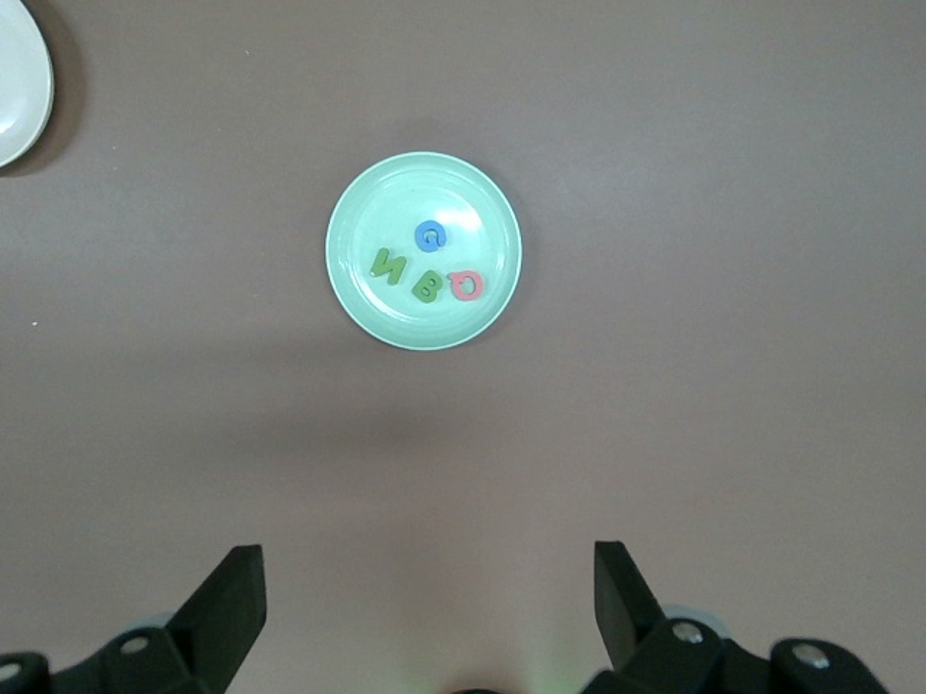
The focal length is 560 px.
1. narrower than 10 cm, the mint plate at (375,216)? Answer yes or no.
no
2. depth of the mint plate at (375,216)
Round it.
58 cm
